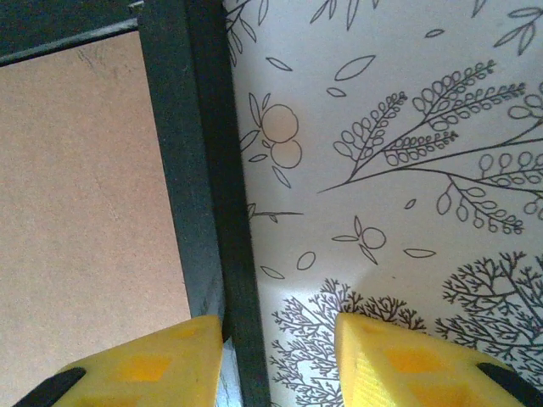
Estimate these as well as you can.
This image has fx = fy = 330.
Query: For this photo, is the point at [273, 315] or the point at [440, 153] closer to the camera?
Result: point at [440, 153]
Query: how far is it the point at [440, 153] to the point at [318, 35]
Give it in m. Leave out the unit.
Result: 0.037
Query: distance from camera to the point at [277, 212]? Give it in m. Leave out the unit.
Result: 0.091
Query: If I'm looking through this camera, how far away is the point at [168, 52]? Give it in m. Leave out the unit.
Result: 0.083
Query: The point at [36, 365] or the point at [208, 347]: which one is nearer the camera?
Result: point at [208, 347]
